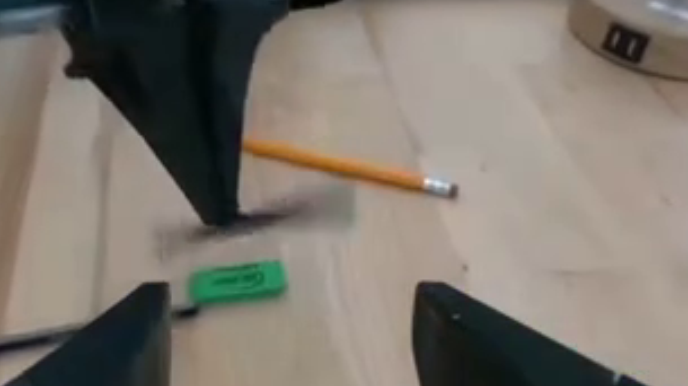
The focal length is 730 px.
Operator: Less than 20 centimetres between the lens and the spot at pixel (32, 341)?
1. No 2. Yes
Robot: 1
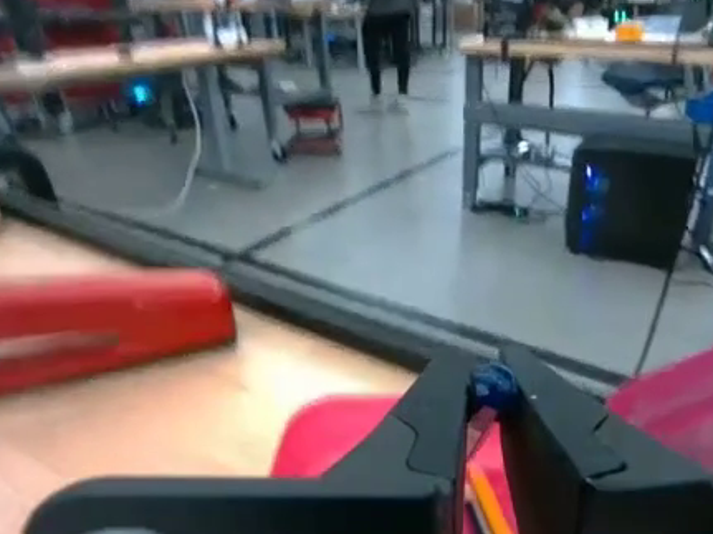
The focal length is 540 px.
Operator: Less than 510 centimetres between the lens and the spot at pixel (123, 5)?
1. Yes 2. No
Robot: 1
